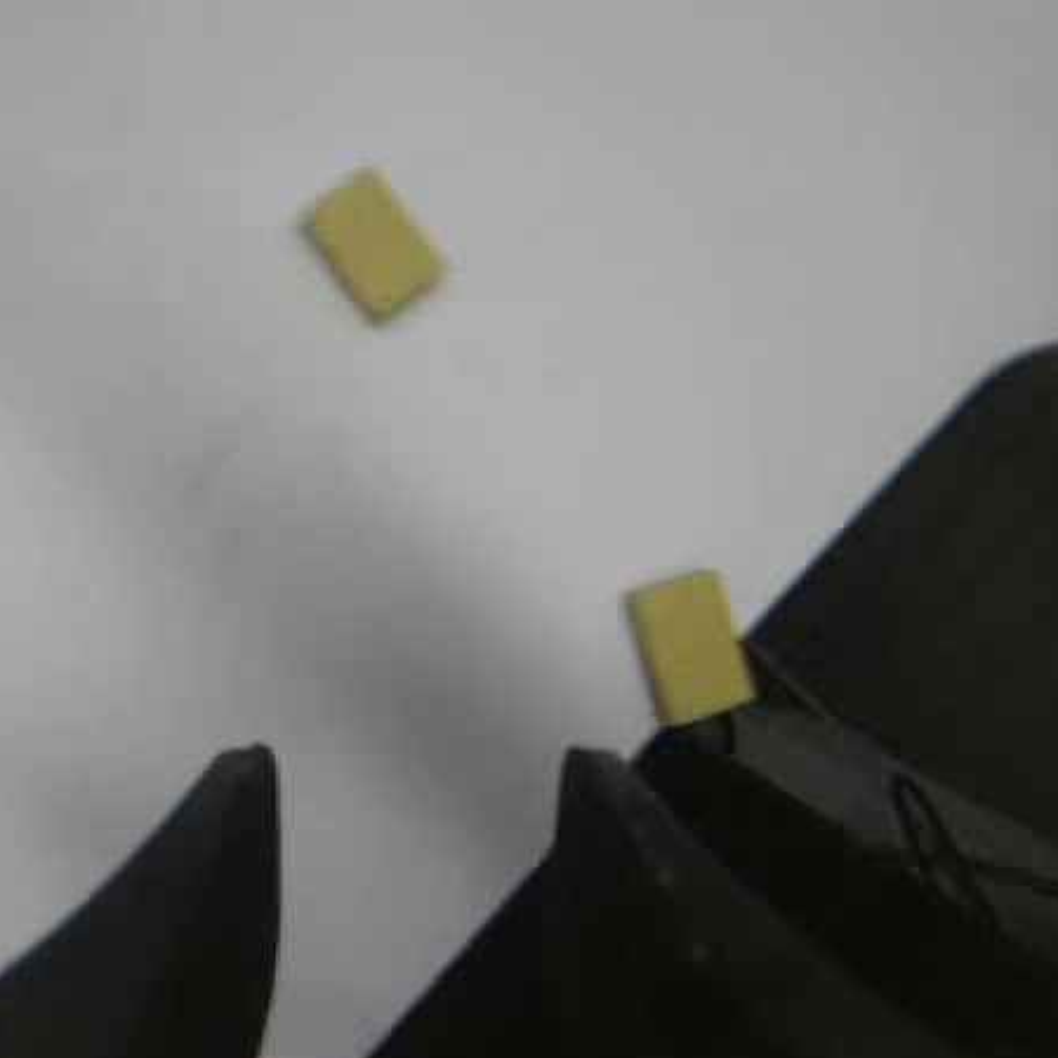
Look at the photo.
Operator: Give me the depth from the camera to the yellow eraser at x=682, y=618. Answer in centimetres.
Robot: approximately 27.2cm
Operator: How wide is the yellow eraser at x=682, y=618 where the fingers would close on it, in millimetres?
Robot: approximately 22mm
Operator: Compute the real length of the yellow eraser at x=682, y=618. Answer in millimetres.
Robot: approximately 32mm
